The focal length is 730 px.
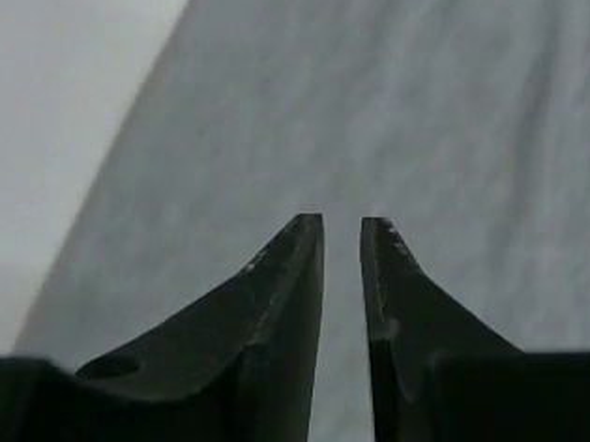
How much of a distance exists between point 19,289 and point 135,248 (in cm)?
3.8

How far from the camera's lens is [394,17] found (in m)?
0.302

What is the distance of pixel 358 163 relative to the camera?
0.951 feet

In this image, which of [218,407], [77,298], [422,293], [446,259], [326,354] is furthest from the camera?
[446,259]

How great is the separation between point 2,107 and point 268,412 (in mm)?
197

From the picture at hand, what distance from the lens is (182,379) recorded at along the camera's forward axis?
0.240 feet

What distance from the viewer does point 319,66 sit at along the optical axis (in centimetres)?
28.8

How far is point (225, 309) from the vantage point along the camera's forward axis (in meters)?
0.097

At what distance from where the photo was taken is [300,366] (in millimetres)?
120

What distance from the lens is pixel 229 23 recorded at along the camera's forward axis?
0.278 meters

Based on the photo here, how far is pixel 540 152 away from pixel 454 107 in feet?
0.156

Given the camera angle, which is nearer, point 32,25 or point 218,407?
point 218,407

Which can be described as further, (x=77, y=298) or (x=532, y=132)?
(x=532, y=132)

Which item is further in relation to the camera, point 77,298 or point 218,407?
point 77,298

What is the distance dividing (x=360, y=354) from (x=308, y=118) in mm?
93

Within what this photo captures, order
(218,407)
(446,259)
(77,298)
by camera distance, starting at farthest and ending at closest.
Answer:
(446,259) > (77,298) > (218,407)

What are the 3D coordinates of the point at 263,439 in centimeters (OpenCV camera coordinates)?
(-0.3, 2.3, 8.2)

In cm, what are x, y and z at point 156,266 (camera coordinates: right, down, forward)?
(-4.7, 1.5, 26.0)

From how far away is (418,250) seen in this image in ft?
0.967

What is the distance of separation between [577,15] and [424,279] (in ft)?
0.921

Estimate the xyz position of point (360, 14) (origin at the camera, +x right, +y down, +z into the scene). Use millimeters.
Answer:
(27, -86, 297)

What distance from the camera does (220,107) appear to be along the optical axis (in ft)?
0.897

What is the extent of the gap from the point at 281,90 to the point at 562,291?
0.496ft
